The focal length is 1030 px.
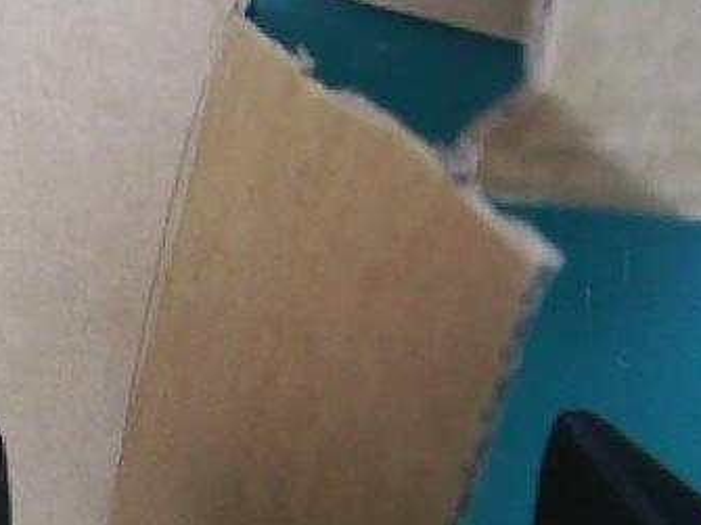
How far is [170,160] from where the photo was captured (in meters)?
0.148

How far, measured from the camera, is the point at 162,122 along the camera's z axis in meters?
0.146

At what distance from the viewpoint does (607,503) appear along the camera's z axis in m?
0.103

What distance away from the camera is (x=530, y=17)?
136 millimetres

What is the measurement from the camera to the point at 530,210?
15.1cm

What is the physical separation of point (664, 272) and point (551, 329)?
18 mm

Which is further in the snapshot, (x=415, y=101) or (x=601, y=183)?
(x=415, y=101)

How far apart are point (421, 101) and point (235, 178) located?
30 millimetres

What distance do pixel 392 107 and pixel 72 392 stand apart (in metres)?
0.070

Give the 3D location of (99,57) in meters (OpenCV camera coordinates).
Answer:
(-0.036, -0.029, 0.143)

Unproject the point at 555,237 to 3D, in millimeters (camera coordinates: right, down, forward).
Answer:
(29, -4, 152)

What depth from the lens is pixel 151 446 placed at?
5.86 inches

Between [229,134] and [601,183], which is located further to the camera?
[229,134]

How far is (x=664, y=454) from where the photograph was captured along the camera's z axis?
0.164 metres

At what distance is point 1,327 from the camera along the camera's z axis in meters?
0.162

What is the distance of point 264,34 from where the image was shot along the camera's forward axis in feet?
0.461

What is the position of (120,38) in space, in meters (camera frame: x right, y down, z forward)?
(-0.032, -0.031, 0.142)

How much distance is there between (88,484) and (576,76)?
124mm
